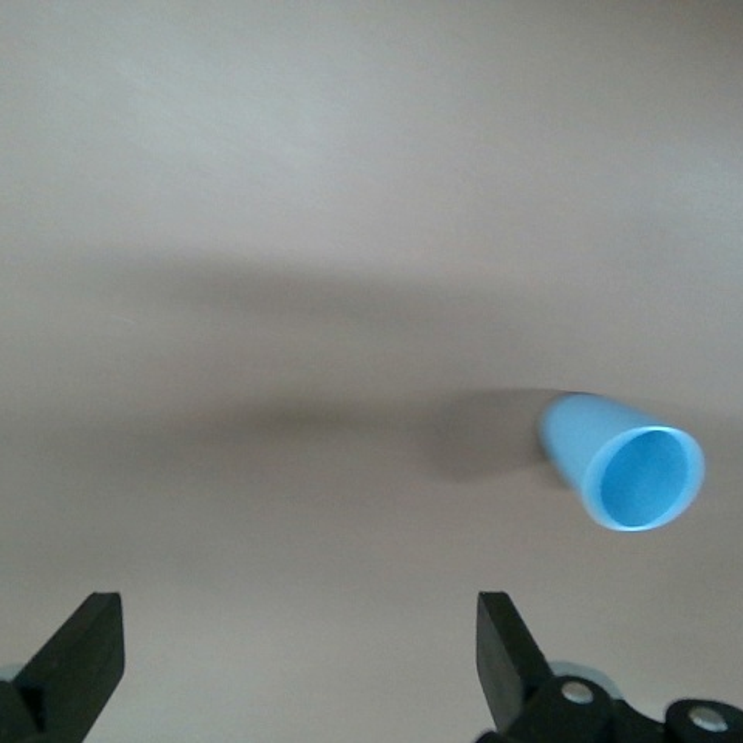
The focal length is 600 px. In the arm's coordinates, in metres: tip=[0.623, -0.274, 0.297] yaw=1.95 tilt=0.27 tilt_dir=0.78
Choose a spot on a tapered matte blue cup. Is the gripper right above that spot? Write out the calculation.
Tapered matte blue cup: pixel (635, 471)
Going straight down, the gripper lands at: (279, 325)
Error right in the image ≈ 0.272 m
Error up in the image ≈ -0.118 m
Image right, in the arm's axes = (cos(yaw), sin(yaw)) = (cos(1.95), sin(1.95)) = (-0.370, 0.929)
Image up, in the arm's axes = (-sin(yaw), cos(yaw)) = (-0.929, -0.370)
Move = error right × image right + error up × image up = 0.272 × (-0.370, 0.929) + (-0.118) × (-0.929, -0.370) = (0.009, 0.296) m
New position = tip + move = (0.623, -0.274) + (0.009, 0.296) = (0.632, 0.022) m
Length of the move = √(0.009² + 0.296²) = 0.296 m
Lined up (within 0.02 m)? 0.296 ≥ 0.02, so no
